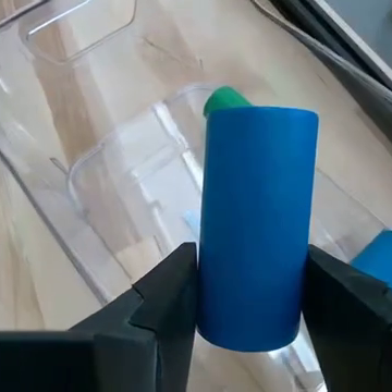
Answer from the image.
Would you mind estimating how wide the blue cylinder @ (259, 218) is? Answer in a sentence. The blue cylinder @ (259, 218) measures 2.9 centimeters across.
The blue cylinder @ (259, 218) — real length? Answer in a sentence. Judging from the image, the blue cylinder @ (259, 218) is about 6.2 centimeters long.
